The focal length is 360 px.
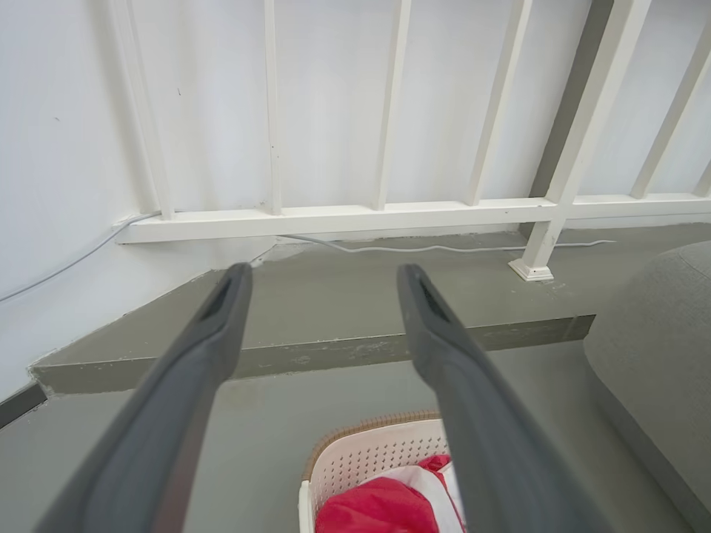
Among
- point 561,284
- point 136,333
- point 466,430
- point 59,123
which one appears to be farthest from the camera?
point 561,284

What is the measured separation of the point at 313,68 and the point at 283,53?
0.233ft

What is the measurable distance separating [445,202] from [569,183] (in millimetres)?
256

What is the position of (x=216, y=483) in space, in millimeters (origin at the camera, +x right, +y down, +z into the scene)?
(-203, 320, 517)

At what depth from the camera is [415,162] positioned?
952mm

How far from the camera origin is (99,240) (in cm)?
56.2

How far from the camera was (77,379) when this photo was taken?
1.894 ft

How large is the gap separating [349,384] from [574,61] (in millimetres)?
915

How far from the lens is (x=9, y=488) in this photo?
46.1 cm

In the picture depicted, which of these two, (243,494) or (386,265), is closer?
(243,494)

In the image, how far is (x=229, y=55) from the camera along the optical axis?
63.8 cm

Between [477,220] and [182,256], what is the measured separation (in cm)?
61.6

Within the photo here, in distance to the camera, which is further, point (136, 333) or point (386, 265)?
point (386, 265)

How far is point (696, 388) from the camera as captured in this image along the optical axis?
0.474 m

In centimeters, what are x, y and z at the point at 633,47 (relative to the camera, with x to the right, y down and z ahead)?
(48.0, -37.9, 64.5)

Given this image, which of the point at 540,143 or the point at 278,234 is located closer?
the point at 278,234

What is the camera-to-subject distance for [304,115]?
2.652 feet

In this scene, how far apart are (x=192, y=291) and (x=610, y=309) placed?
76.0 centimetres

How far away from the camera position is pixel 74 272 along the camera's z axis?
0.544 m

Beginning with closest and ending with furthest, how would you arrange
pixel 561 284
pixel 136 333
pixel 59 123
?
pixel 59 123, pixel 136 333, pixel 561 284

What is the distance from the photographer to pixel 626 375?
569 millimetres

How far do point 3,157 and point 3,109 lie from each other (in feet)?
0.200

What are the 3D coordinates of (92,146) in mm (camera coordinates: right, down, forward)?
(-396, -182, 497)
